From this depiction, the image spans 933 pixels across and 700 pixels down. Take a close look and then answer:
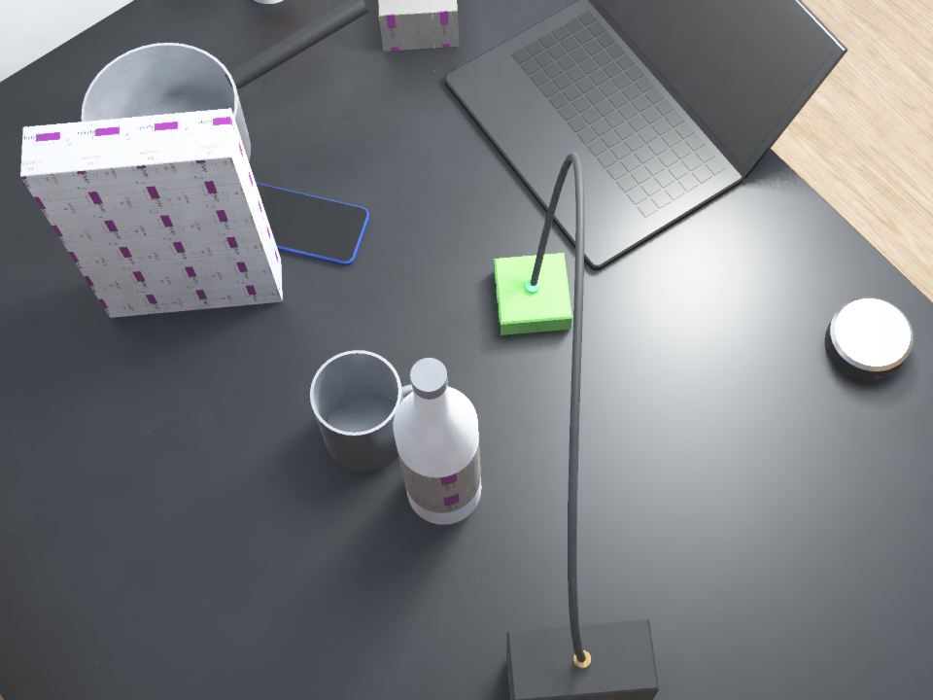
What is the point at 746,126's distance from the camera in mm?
1468

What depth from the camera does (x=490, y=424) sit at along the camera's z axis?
4.563 ft

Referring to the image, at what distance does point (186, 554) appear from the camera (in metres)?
1.34

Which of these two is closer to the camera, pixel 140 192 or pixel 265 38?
pixel 140 192

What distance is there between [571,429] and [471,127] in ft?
1.83

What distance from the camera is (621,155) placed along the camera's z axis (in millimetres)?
1503

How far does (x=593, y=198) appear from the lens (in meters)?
1.48

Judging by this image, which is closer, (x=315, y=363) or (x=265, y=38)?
(x=315, y=363)

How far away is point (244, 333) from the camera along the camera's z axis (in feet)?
4.73

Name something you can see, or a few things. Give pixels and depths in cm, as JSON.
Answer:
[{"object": "box", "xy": [156, 210], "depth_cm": 125.6}, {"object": "mug", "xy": [358, 406], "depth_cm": 139.8}]

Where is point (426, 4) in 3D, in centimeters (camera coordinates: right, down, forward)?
(-4.6, -39.5, 152.7)

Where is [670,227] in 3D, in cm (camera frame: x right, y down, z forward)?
(22.5, -13.5, 147.9)

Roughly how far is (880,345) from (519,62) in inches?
20.62

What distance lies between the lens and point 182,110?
1.55 m

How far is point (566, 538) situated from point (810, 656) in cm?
26.0

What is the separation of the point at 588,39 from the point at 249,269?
1.639 feet

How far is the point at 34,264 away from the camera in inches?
58.32

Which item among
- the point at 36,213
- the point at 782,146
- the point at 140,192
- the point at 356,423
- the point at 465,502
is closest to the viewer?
the point at 140,192
